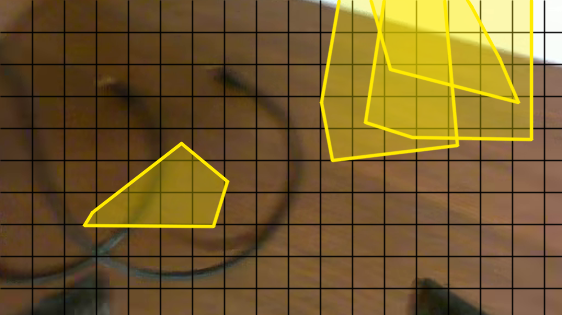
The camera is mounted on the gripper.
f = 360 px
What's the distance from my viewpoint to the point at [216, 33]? 34 centimetres
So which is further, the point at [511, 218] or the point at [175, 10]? the point at [175, 10]
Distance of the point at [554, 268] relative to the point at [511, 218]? 4 centimetres
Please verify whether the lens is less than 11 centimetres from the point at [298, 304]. no
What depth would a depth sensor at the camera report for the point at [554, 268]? 24 centimetres
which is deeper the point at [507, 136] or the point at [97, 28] the point at [97, 28]
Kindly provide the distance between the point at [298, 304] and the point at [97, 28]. 33 centimetres
